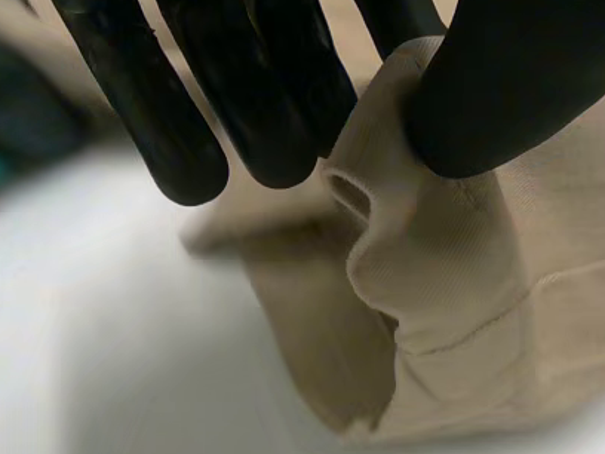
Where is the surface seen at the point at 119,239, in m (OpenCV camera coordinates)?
(-0.083, 0.005, 0.274)

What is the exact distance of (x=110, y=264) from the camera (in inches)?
10.22

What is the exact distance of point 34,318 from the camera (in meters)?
0.24

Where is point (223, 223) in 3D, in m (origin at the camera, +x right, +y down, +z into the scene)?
(-0.035, -0.002, 0.267)

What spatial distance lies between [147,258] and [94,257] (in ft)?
0.09

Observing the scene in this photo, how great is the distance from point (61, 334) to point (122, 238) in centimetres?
5.9

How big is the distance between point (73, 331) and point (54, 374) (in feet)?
0.07

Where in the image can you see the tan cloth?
(427, 263)

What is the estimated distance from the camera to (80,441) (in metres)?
0.19

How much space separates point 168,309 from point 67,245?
0.248ft

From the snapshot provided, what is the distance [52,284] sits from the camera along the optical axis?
25.4 cm

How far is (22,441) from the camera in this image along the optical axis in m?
0.19

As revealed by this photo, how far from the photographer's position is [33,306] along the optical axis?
0.24m

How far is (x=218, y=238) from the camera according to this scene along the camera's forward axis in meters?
0.26

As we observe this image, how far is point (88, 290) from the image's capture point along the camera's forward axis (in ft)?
0.81
